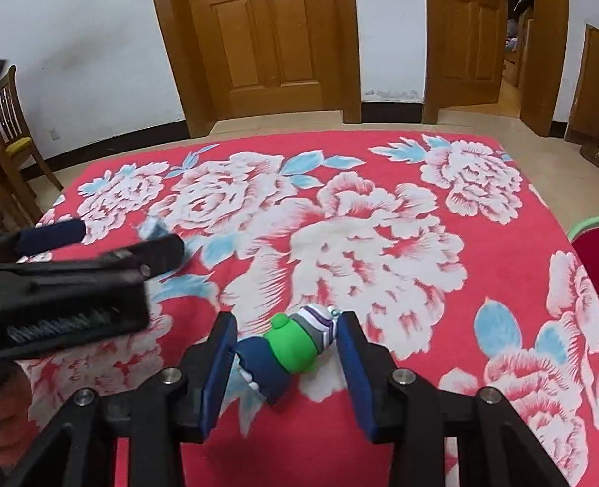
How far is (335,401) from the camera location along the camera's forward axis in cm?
12.6

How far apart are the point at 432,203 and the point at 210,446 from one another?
0.711 feet

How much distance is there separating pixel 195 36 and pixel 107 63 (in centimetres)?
53.2

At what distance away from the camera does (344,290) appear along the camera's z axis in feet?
0.56

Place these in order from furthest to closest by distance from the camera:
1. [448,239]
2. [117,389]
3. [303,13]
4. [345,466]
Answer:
[303,13] → [448,239] → [117,389] → [345,466]

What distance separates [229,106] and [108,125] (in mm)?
801

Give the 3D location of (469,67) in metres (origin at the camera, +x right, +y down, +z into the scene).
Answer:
(1.128, -1.145, 1.499)

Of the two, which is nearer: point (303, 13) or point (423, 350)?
point (423, 350)

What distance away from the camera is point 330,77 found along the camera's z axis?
4.976 feet

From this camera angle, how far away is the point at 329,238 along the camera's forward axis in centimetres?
20.0

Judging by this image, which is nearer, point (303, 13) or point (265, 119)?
point (303, 13)

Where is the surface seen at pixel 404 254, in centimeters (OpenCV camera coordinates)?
(6.7, 0.7, 18.4)

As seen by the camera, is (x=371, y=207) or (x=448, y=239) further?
(x=371, y=207)

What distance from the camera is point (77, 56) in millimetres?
1157

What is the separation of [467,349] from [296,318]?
97mm

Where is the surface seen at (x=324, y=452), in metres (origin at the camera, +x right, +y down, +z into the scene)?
(0.012, 0.092, 0.109)

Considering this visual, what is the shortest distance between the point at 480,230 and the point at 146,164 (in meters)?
0.35

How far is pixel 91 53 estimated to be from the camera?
1162 millimetres

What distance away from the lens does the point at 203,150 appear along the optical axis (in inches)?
12.46

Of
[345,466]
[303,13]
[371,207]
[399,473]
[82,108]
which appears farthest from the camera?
[82,108]

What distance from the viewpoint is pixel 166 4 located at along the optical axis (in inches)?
40.65

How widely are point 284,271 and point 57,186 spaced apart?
2.01 metres

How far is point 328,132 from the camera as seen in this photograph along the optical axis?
0.31m
